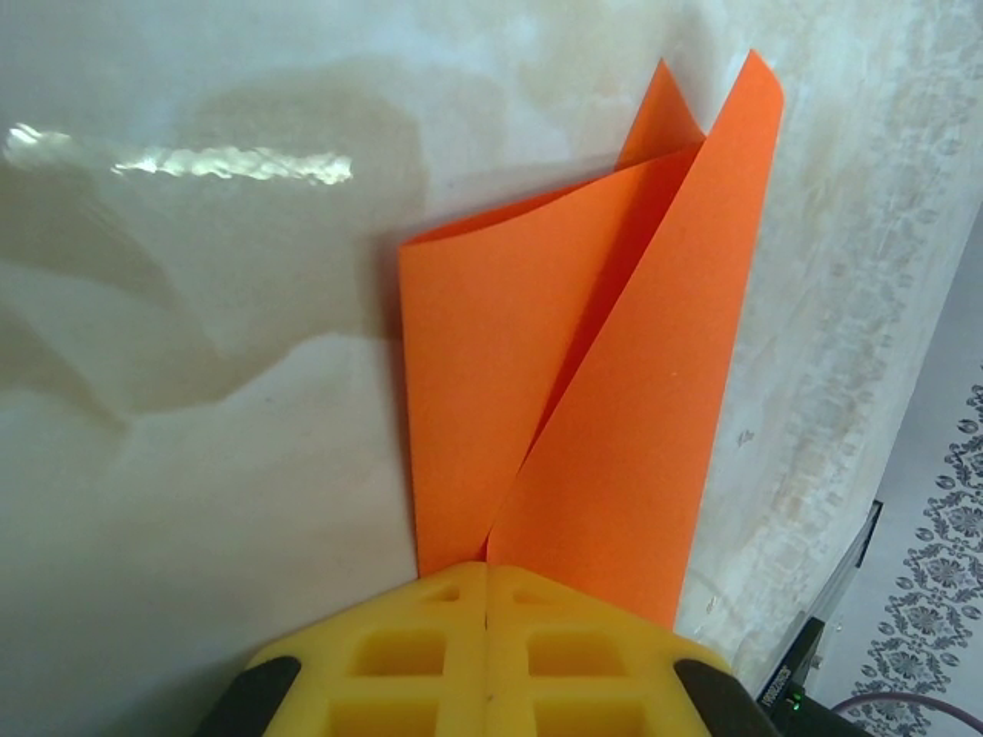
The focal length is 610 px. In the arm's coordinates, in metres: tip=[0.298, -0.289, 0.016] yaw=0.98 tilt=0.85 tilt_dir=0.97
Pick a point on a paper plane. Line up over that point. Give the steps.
Paper plane: at (569, 384)
Going straight down, the gripper lands at: (474, 585)
Offset right in the picture ≈ 0.020 m
Offset up in the picture ≈ 0.030 m
Picture right, in the arm's axes = (cos(yaw), sin(yaw)) = (cos(0.98), sin(0.98)) = (0.557, 0.830)
Picture up, in the arm's axes = (-sin(yaw), cos(yaw)) = (-0.830, 0.557)
Move = offset right * picture right + offset up * picture up = 0.020 * (0.557, 0.830) + 0.030 * (-0.830, 0.557) = (-0.014, 0.033) m
Target = tip + move = (0.298, -0.289) + (-0.014, 0.033) = (0.284, -0.256) m
Length of the move = sqrt((-0.014)^2 + 0.033^2) = 0.036 m
Already lined up (within 0.02 m)? 0.036 >= 0.02, so no
